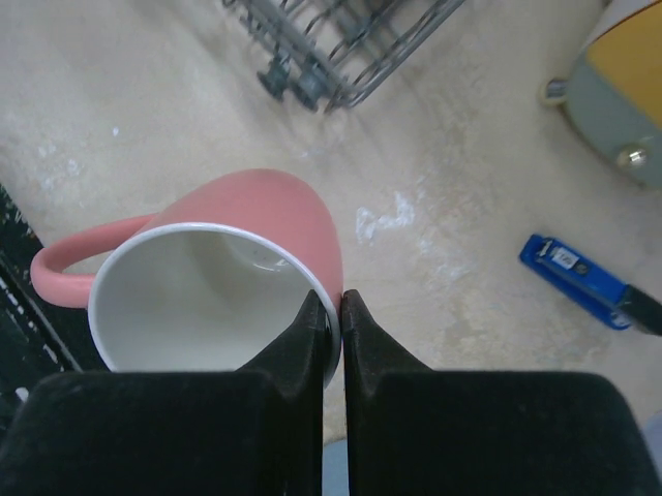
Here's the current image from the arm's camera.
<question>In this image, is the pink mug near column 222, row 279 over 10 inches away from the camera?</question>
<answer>no</answer>
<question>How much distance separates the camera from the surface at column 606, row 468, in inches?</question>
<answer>about 1.2 inches</answer>
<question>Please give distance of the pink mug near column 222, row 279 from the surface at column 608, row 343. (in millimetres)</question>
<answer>about 430 millimetres</answer>
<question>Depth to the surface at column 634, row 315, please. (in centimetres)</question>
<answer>about 37.4 centimetres</answer>
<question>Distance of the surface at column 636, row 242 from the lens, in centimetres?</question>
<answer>about 43.1 centimetres</answer>
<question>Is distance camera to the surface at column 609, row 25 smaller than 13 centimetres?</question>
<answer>no</answer>
